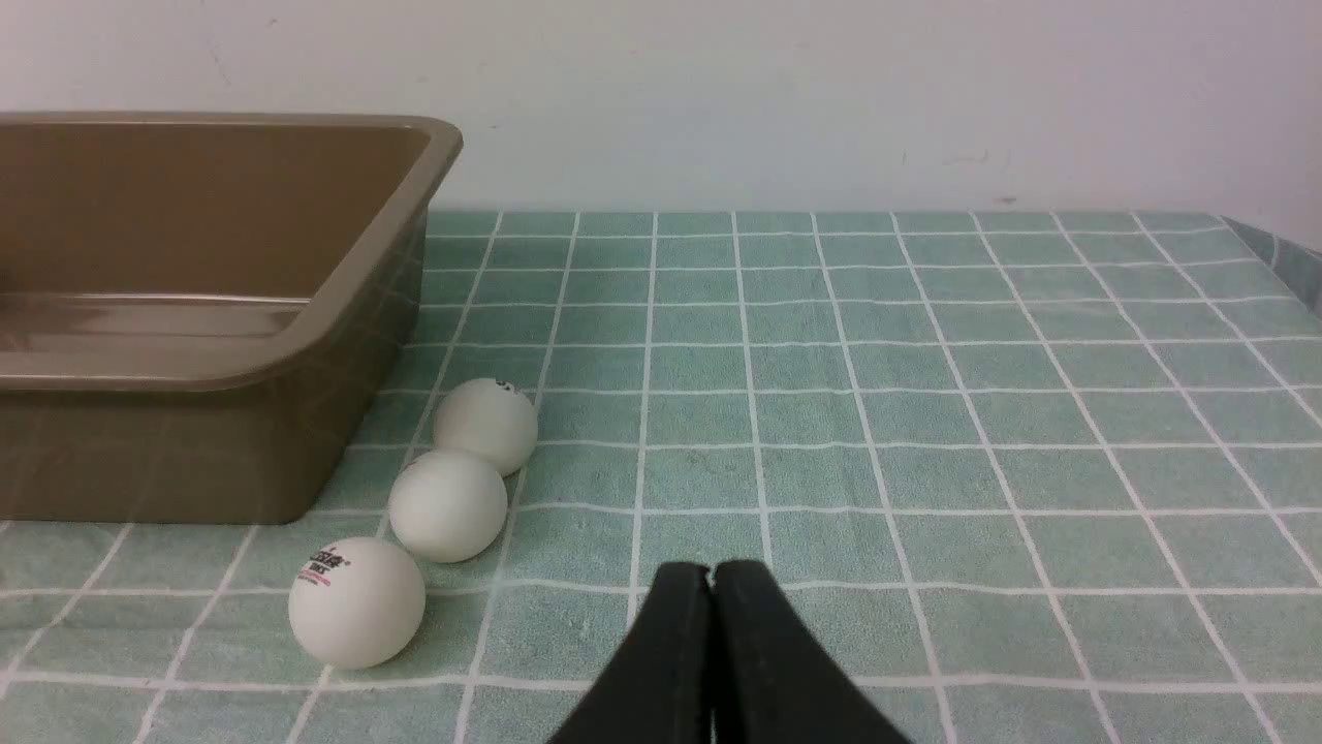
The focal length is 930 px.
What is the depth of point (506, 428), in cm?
35.9
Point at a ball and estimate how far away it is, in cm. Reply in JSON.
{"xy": [359, 592], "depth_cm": 28.3}
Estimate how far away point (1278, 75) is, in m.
0.531
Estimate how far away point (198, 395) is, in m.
0.296
